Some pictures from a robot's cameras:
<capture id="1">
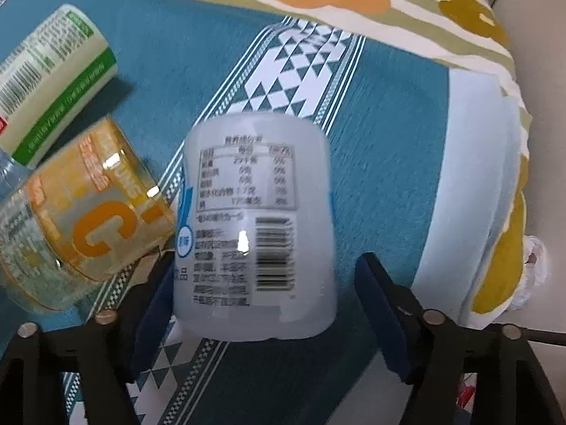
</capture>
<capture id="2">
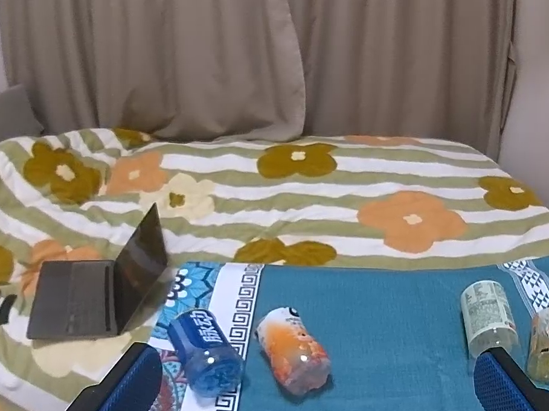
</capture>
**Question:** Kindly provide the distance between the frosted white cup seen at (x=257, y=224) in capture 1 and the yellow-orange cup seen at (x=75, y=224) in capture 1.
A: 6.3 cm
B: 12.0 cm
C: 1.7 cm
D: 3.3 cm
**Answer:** A

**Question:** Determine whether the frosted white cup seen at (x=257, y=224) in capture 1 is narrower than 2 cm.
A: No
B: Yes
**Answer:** A

